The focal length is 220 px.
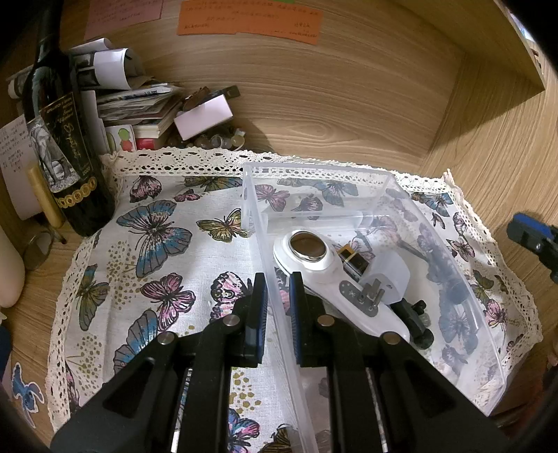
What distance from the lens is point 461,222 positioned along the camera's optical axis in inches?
11.83

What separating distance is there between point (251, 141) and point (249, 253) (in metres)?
0.21

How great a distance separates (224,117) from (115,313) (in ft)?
0.80

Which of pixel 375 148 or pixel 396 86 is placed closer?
pixel 396 86

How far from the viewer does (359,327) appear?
0.15 metres

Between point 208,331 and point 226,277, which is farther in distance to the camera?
point 226,277

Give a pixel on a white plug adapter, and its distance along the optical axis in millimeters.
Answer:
(387, 275), 146 millimeters

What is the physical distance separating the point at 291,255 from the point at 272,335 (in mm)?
65

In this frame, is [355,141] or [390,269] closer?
[390,269]

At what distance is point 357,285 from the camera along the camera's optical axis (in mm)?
167

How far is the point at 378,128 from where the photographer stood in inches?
13.67

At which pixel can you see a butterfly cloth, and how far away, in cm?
(157,244), 18.4 cm

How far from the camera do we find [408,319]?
15.1 cm

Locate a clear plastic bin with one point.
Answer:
(379,188)

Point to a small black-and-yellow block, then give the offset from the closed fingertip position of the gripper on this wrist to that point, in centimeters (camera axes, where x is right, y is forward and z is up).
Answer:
(354,260), offset (7.4, 6.7, 0.1)

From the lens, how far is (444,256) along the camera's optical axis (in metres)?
0.15

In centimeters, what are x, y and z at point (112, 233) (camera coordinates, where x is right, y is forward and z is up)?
(-18.0, 18.0, -0.8)

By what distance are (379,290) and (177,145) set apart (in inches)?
10.60

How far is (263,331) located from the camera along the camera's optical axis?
0.08 m

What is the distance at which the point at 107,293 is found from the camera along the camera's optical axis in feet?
0.45

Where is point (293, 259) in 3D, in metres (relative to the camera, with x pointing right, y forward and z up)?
(0.011, 0.161, -0.025)

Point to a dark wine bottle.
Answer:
(66,146)
